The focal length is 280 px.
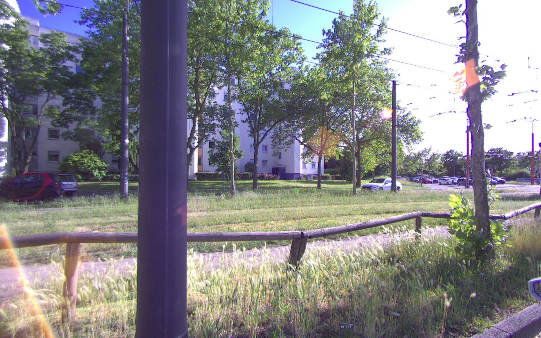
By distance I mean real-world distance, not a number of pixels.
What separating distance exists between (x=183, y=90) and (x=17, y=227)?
22.9 ft

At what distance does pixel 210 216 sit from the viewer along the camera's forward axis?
8303 mm

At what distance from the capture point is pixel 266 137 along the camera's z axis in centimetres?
5342

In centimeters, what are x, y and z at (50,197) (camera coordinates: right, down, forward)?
(-896, 111, 1138)

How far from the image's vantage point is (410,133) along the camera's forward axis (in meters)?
31.2

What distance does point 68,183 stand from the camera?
14.1 metres

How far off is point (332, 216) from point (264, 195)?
7.29 m

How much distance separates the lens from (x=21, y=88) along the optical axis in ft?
77.4

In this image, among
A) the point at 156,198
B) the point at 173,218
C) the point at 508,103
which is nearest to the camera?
the point at 173,218

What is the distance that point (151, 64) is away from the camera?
181cm

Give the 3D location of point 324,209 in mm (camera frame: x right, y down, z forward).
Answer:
(1966, 1421, 10081)

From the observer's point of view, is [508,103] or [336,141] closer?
[508,103]

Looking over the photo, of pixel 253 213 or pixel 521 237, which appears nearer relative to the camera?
pixel 521 237

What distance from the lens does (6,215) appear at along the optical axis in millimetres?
8287

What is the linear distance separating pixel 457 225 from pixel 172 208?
9003mm

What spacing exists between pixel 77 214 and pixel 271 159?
45.7 m

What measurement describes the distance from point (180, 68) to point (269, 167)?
170 ft

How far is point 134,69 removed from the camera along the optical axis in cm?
182

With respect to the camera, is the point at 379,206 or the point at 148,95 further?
the point at 379,206

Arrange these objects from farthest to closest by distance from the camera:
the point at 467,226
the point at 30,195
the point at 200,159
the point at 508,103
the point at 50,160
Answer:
1. the point at 200,159
2. the point at 50,160
3. the point at 508,103
4. the point at 30,195
5. the point at 467,226

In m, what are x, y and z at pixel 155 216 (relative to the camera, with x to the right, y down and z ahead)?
(-3.14, 1.26, 7.62)

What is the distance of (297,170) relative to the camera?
52.2 m

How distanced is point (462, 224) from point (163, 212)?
27.7ft
